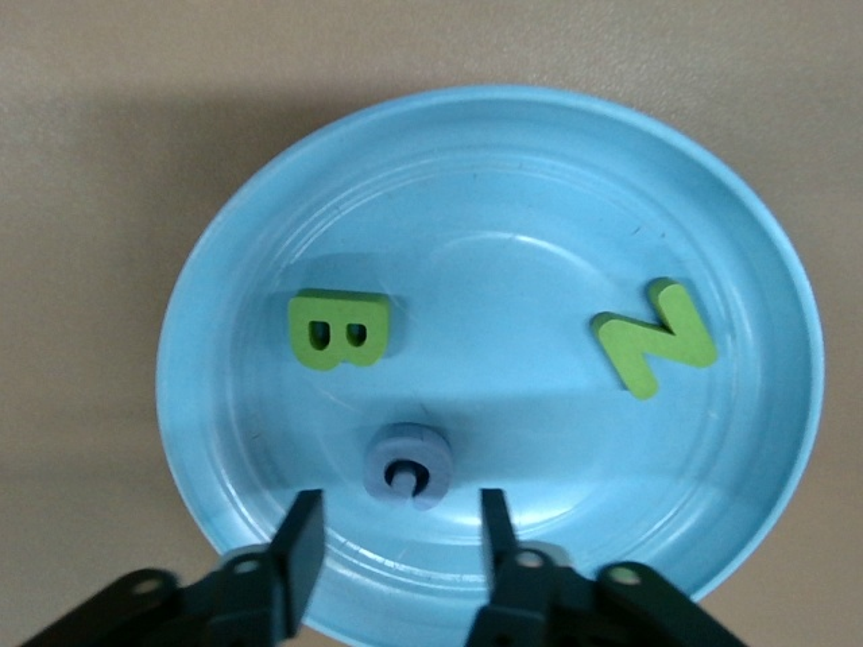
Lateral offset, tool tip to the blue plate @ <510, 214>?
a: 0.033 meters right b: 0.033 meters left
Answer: a
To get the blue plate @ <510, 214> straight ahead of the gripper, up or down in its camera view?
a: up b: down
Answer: a
